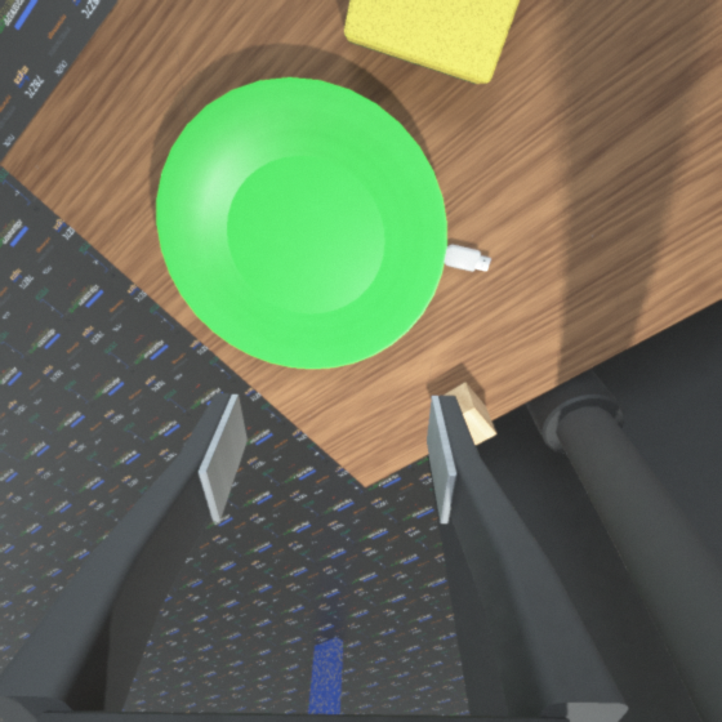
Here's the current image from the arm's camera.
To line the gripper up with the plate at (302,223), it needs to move 4.6cm left.
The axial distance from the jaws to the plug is 25.9cm.
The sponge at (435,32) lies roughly 27.3cm from the fingertips.
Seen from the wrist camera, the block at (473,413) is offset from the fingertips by 12.4cm right.
